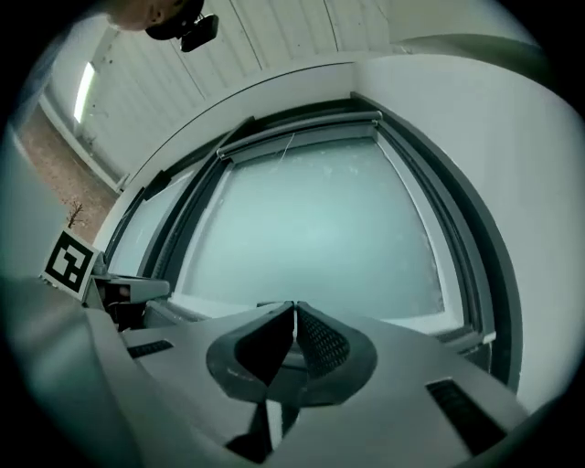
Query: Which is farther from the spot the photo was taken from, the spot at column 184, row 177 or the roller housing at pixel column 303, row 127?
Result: spot at column 184, row 177
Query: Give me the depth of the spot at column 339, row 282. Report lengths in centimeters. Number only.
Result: 26.4
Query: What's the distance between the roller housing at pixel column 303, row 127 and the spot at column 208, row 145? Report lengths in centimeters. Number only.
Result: 131.7
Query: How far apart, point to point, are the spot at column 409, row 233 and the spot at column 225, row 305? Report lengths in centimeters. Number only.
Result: 47.6
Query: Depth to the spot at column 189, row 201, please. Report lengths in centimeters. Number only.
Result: 47.3
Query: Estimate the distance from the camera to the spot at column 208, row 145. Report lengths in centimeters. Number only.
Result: 122.2
